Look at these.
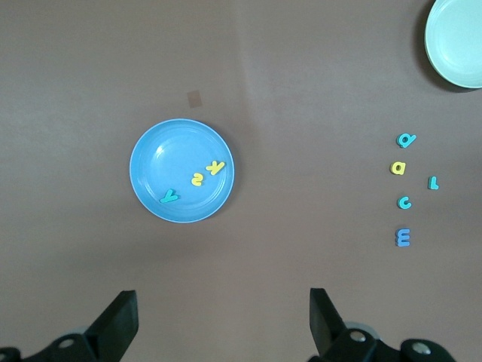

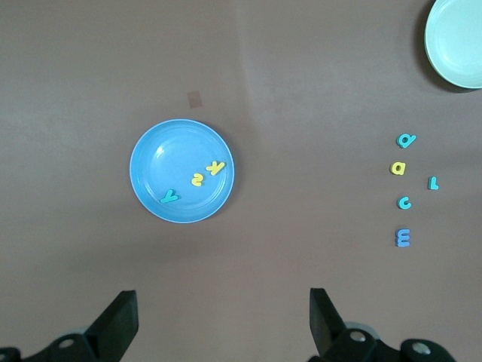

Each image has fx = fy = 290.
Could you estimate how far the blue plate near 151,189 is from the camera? 22.6 inches
